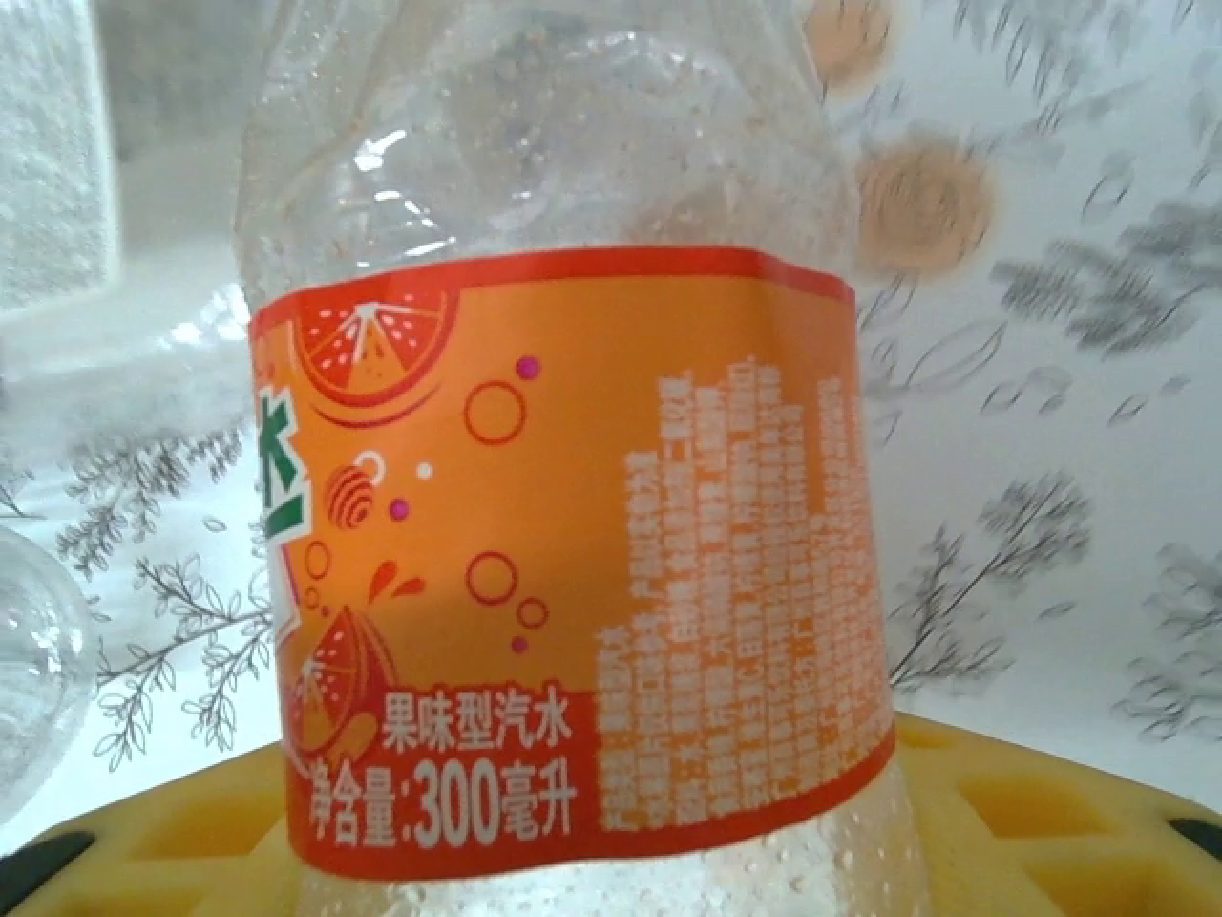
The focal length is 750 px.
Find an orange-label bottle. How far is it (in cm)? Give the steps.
Pixel: (566, 501)
Opposite edges: (542, 255), (598, 856)
Size in pixels = √((598 − 542)² + (856 − 255)²) = 604 px
Actual size ≈ 4.4 cm
Depth = focal length × actual size ÷ size in pixels = 750 × 4.4 ÷ 604 = 5.5 cm
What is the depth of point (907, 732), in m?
0.081
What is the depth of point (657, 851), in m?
0.054
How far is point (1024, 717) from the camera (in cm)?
13.5
